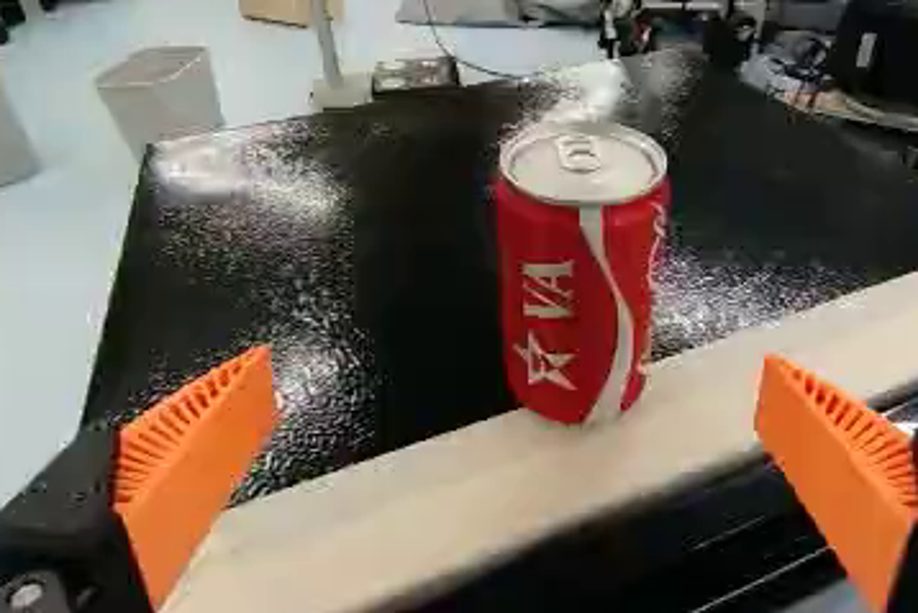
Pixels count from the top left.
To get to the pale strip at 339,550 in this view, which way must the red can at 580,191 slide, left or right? left
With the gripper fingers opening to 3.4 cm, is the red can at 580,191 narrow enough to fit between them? no
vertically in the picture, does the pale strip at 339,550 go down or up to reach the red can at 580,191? up
